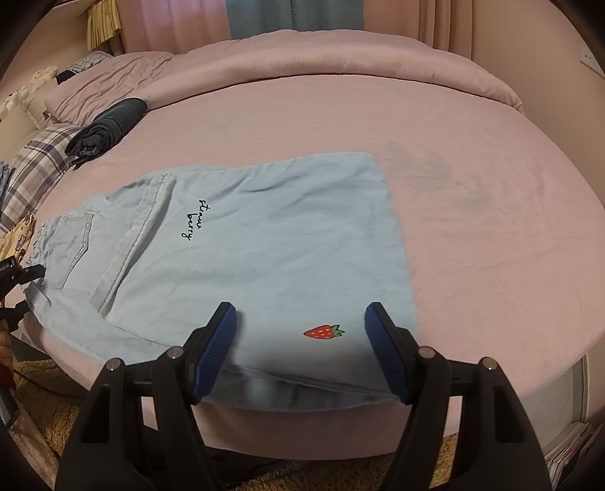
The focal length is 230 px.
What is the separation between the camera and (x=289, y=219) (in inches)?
6.51

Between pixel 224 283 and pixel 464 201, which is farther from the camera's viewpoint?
pixel 464 201

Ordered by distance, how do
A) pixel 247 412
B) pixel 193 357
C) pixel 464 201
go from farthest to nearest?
pixel 464 201 → pixel 247 412 → pixel 193 357

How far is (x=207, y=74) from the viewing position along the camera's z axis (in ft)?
1.465

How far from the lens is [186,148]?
279mm

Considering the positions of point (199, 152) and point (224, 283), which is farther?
point (199, 152)

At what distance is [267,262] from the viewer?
0.146 m

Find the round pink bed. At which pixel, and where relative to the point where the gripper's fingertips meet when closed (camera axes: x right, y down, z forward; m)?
(473, 159), offset (0.208, -0.147, 0.088)

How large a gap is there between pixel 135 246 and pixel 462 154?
1.178ft

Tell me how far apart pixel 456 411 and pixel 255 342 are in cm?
12.5

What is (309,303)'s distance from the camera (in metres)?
0.129

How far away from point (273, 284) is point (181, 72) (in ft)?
2.324

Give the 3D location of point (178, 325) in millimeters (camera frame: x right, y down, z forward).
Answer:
(-78, 48, 121)

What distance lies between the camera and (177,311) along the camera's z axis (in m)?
0.127

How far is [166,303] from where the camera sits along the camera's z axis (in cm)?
13.1

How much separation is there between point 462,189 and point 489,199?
3.3 centimetres

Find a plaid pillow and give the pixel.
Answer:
(34, 166)

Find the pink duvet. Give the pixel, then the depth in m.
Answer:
(303,60), 0.435 m

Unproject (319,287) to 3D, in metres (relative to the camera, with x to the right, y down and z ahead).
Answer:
(0.008, 0.023, 0.135)

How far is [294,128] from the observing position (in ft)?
0.899
